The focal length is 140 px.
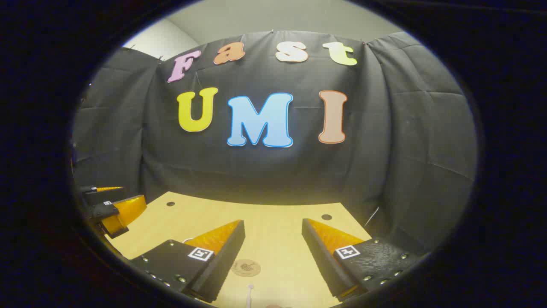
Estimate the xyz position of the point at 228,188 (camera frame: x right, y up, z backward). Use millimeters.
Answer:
(-242, -140, -795)

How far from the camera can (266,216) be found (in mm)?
616

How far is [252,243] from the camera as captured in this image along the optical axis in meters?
0.43

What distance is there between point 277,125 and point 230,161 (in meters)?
0.33

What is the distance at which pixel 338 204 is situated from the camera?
2.230 feet

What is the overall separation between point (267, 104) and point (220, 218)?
0.64 meters

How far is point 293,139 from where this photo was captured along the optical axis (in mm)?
660

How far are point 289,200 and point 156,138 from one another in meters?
1.03

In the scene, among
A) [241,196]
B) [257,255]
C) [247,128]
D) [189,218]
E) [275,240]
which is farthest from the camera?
[241,196]

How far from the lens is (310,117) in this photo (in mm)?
616

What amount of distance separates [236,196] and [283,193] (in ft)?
0.89

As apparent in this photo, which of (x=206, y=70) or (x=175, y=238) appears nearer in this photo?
(x=175, y=238)

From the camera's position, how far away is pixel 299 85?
0.57m

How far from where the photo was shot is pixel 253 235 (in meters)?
0.48

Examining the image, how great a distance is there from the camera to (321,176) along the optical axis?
0.71 meters

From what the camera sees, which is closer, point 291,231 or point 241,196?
point 291,231

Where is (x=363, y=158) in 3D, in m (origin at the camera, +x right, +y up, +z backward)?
(0.502, 0.057, -0.635)

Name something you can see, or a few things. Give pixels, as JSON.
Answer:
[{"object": "pale toothbrush", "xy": [250, 294]}]
